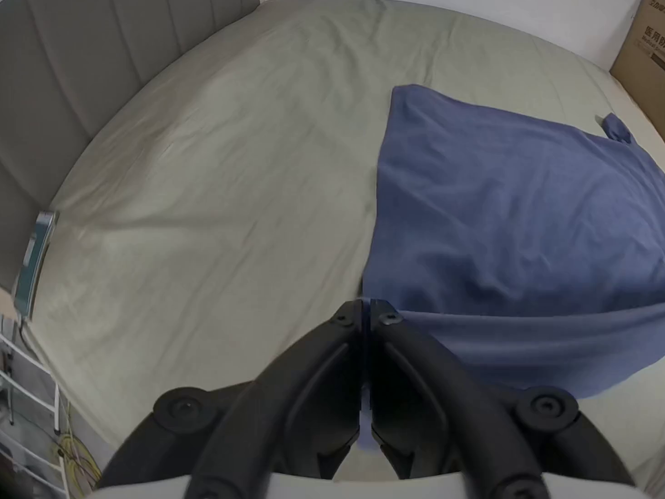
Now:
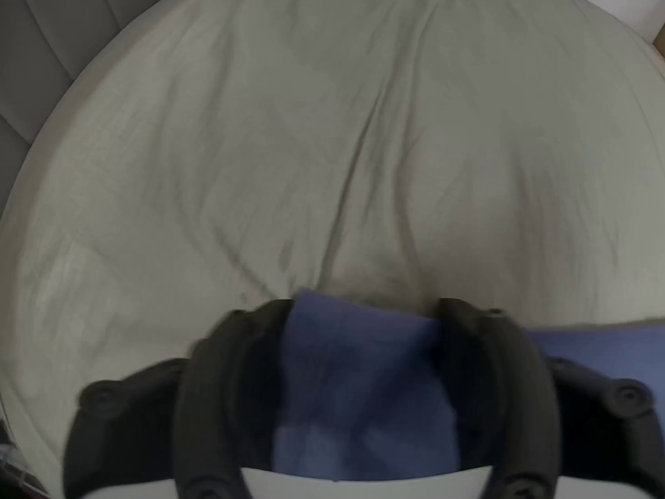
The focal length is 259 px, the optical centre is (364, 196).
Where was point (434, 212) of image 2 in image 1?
[446, 107]
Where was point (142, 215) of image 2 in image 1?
[328, 100]
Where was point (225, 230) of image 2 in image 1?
[375, 104]
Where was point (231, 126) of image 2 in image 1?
[366, 80]
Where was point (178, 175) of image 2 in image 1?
[345, 90]
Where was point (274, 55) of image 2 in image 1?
[373, 60]
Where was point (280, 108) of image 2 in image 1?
[385, 77]
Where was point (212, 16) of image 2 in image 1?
[320, 36]
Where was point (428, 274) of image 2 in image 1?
[446, 119]
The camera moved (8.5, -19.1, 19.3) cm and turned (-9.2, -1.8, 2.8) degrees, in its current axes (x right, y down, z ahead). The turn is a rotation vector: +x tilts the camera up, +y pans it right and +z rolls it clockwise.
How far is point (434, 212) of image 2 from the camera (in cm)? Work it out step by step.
Match in image 1: (446, 107)
Lens distortion: too large to triangulate
Estimated depth ≈ 11.8 cm
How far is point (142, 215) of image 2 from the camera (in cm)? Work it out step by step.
Match in image 1: (328, 100)
Lens distortion: too large to triangulate
Estimated depth ≈ 11.6 cm
